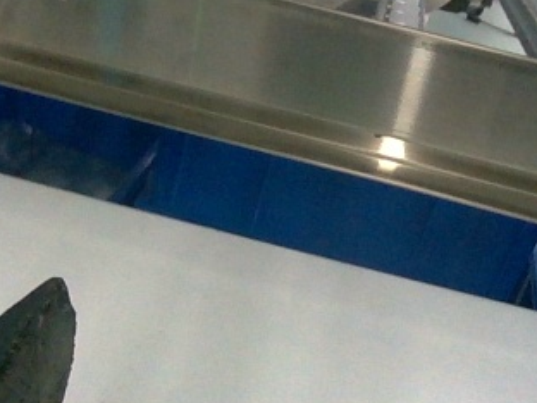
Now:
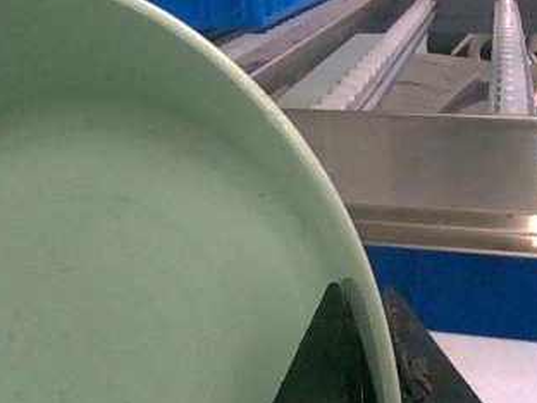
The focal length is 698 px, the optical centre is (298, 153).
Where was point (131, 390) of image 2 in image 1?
out of view
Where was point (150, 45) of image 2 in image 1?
moved
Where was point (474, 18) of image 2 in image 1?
out of view
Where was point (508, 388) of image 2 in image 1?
[335, 312]
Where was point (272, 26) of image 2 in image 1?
out of view
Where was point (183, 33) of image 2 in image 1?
moved
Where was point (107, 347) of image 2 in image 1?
out of view
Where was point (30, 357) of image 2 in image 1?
out of view
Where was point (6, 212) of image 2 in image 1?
out of view
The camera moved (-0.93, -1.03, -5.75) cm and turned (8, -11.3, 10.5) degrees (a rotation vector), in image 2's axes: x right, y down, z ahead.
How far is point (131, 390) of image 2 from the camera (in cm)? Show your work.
Match in image 1: out of view, so can't triangulate
Estimated depth ~ 12.4 cm
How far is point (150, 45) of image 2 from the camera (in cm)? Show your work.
Match in image 1: it moved, so can't triangulate
Estimated depth ~ 8.6 cm
